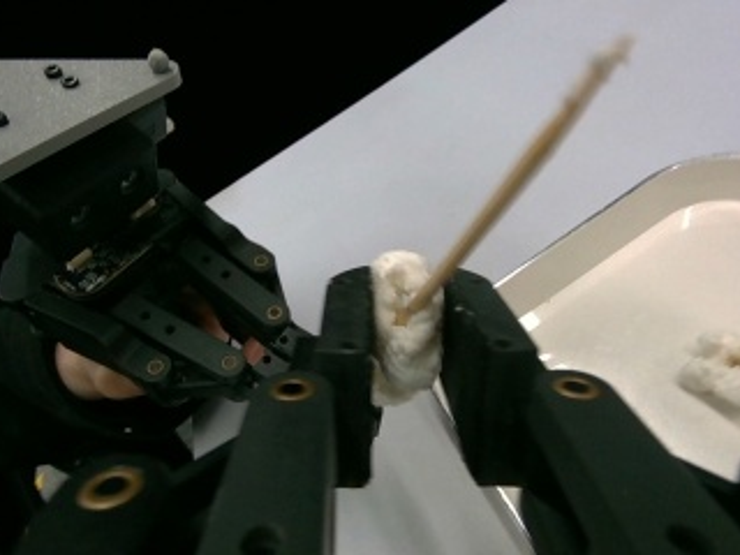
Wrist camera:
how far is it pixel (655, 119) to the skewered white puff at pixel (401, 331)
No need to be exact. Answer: The 3D distance between pixel (655, 119) and the skewered white puff at pixel (401, 331) comes to 24cm.
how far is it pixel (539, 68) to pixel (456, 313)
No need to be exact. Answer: The 3D distance between pixel (539, 68) and pixel (456, 313) comes to 33cm.
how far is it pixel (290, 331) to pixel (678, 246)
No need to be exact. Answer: The 3D distance between pixel (290, 331) and pixel (678, 246) comes to 15cm.
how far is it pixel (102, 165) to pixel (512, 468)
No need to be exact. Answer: The 3D distance between pixel (102, 165) and pixel (512, 468) comes to 13cm.
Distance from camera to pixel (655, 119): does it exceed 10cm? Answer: Yes
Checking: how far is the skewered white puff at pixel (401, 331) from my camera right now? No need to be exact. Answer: From the lens, the skewered white puff at pixel (401, 331) is about 9cm away.
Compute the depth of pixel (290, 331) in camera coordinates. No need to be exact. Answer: From the look of it, pixel (290, 331) is 17cm from the camera.
